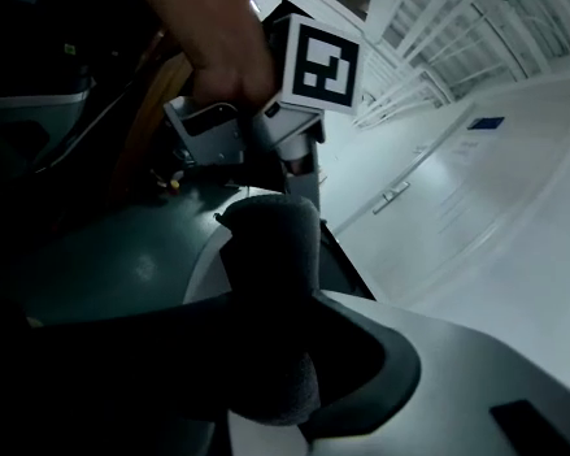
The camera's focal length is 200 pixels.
Which of the dark cloth at (270, 251) and pixel (336, 148) is at the front, depth-wise?

The dark cloth at (270, 251)

Which of pixel (374, 33) and pixel (322, 107) is at the front, depth-wise?

Pixel (322, 107)

Which of pixel (114, 305) and pixel (297, 60) is at the front, depth-wise?

Pixel (297, 60)

Which of pixel (160, 294) and pixel (153, 215) is at the front, depth-wise?

Pixel (160, 294)

Determine the distance from the dark cloth at (270, 251) to pixel (114, 305).

About 34.8 inches

If I drew a straight line from pixel (160, 294) to pixel (374, 33), how long would it be?

About 127.0 inches

